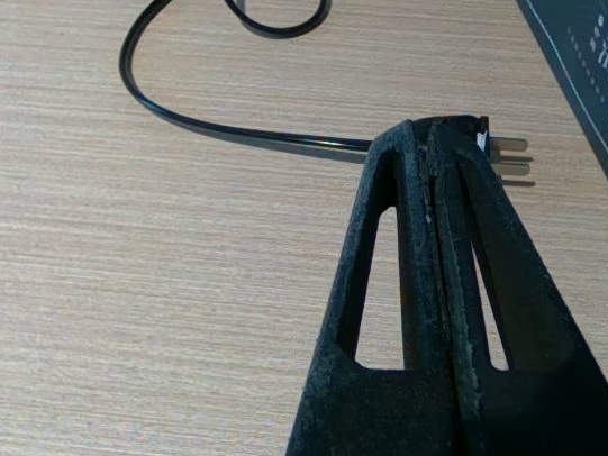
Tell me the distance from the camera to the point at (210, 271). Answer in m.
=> 0.262 m
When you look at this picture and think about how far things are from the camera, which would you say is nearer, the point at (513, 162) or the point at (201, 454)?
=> the point at (201, 454)
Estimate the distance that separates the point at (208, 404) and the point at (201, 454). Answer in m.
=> 0.015 m
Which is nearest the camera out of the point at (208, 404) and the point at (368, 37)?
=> the point at (208, 404)
